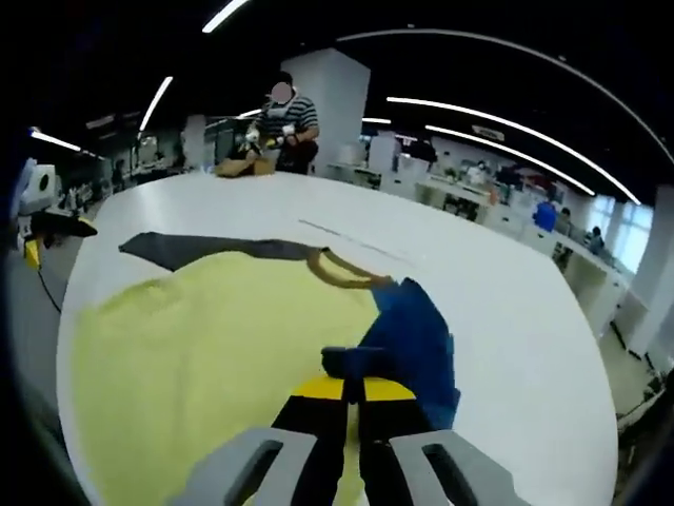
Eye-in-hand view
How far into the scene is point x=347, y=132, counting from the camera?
about 9.0 ft
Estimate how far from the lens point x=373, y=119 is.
about 13.4 ft
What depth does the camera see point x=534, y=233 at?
about 5.1 ft
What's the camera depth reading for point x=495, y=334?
about 0.8 ft
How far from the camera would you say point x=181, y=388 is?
about 0.4 ft
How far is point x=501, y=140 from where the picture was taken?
about 11.6 ft
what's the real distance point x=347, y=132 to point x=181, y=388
about 11.0 ft
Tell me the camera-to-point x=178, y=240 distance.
about 1.1 ft
